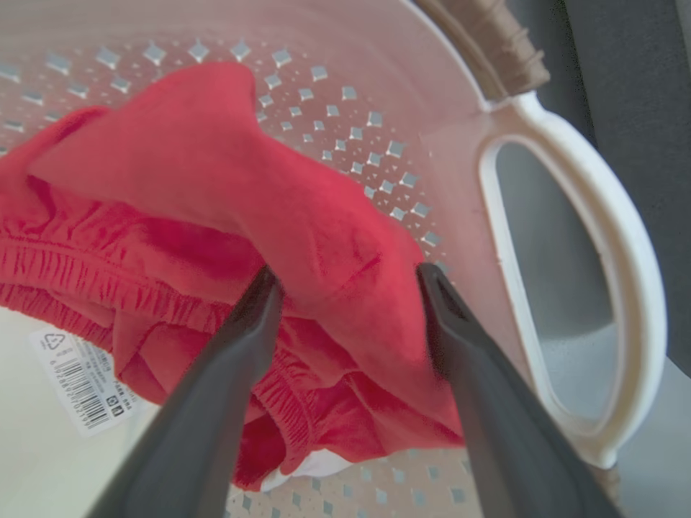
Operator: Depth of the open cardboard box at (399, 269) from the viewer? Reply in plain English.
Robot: I don't see any open cardboard box in this image.
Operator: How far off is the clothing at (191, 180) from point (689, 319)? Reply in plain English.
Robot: Just about 30.2 centimeters.
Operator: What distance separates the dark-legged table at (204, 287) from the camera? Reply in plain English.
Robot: This image doesn't seem to have a dark-legged table in it.
